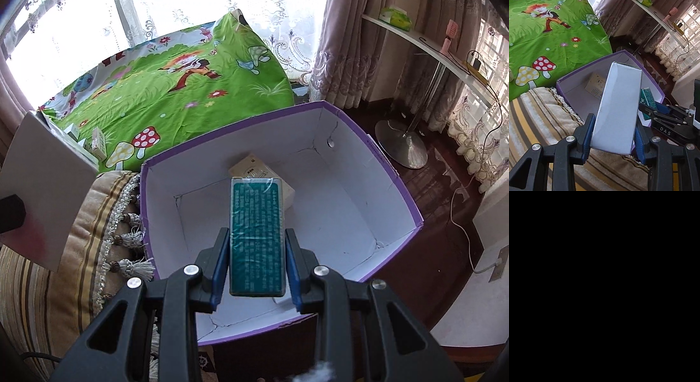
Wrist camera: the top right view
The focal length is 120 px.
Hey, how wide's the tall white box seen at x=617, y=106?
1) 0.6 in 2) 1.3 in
2
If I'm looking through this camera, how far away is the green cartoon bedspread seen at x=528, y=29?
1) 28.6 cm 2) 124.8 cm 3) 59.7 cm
1
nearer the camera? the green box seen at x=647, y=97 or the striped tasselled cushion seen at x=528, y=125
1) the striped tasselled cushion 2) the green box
1
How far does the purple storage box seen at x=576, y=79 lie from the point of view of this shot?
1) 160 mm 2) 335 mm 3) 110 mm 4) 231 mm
2
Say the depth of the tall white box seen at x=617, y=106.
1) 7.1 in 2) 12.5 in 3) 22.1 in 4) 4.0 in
4
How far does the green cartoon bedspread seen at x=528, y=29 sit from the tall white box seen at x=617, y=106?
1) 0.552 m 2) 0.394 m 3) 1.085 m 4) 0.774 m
2
